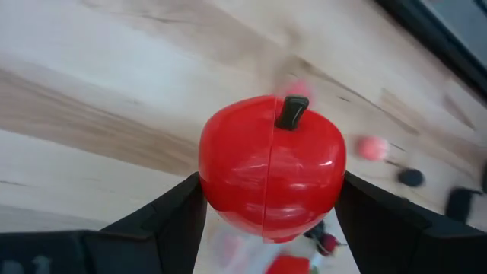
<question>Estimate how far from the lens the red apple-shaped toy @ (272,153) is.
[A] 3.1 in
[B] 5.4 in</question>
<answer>A</answer>
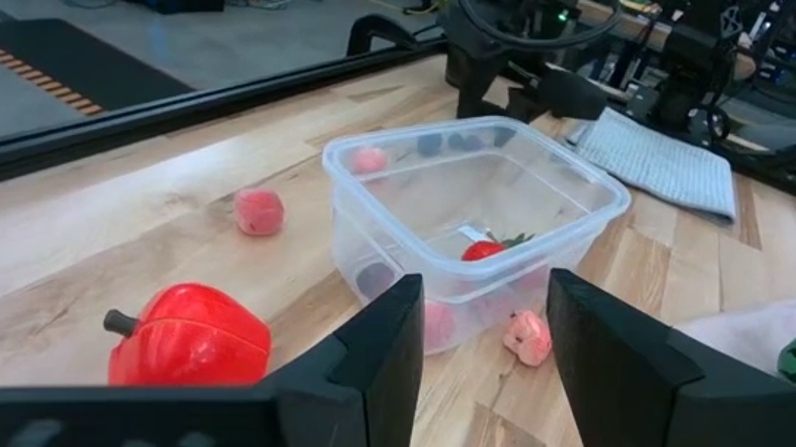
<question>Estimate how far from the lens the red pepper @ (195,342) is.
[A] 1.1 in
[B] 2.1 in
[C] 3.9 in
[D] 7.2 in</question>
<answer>D</answer>
